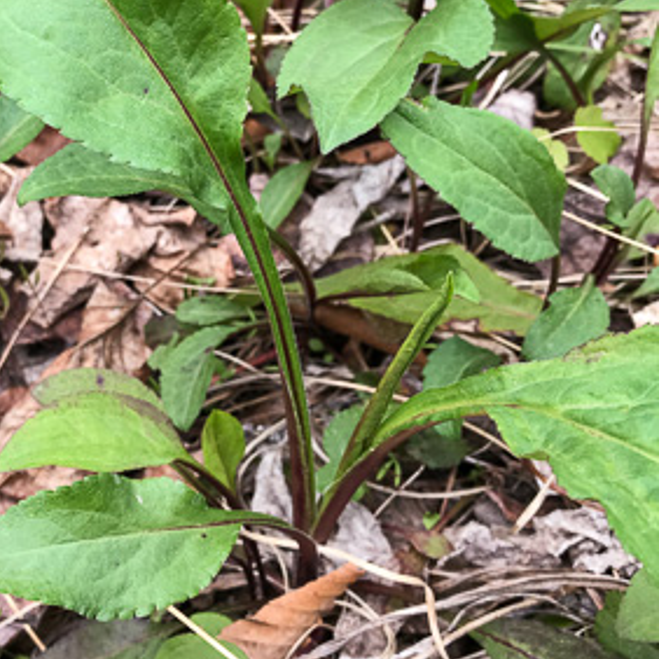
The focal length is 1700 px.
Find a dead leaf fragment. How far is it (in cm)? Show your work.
Position in the image: (288, 618)
Edge pixels: (244, 650), (358, 569)
Apparent size = √((358 - 244)² + (650 - 569)²) = 140 px
Physical size ≈ 4.2 cm
Distance = focal length · physical size / apparent size = 1700 · 4.2 / 140 = 51.0 cm
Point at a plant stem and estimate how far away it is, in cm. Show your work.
Position in the image: (283, 351)
Edge pixels: (241, 183), (307, 529)
Apparent size = √((307 - 241)² + (529 - 183)²) = 352 px
Physical size ≈ 10.4 cm
Distance = focal length · physical size / apparent size = 1700 · 10.4 / 352 = 50.2 cm
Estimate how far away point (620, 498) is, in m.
0.429
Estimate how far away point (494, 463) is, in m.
0.566
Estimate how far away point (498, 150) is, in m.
0.540
